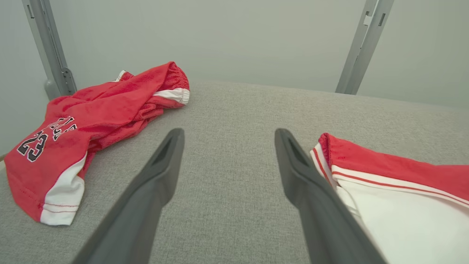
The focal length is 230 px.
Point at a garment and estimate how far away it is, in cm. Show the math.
Position in the image: (97, 117)
Edge pixels: (18, 205), (151, 68)
Apparent size = √((151 − 18)² + (205 − 68)²) = 191 px
True size ≈ 23.3 cm
Distance from the camera = focal length × true size / apparent size = 230 × 23.3 / 191 = 28.1 cm
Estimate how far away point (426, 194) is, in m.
0.221
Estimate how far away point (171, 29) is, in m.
0.722
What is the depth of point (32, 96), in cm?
64.5
